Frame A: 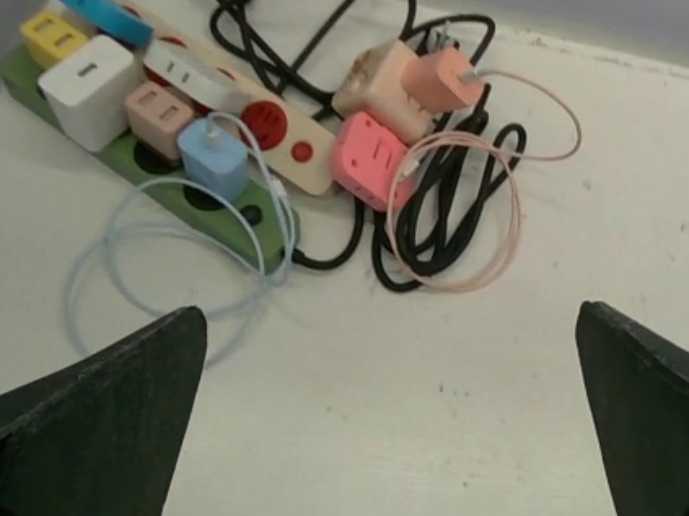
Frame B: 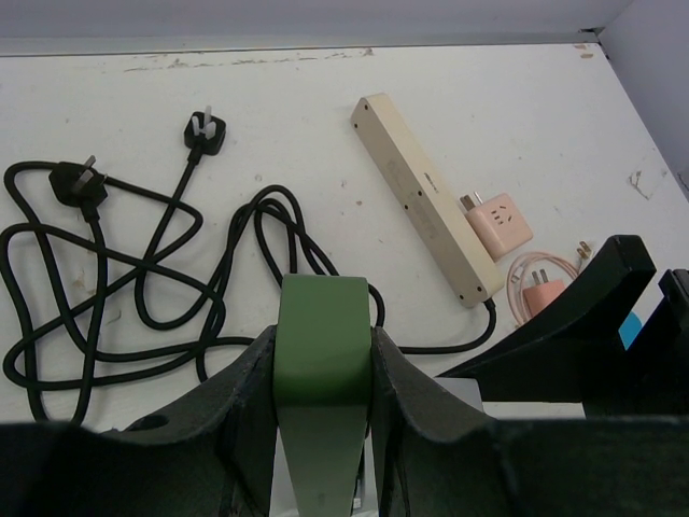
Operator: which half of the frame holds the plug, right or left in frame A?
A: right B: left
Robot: B
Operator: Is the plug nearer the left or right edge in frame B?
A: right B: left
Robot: A
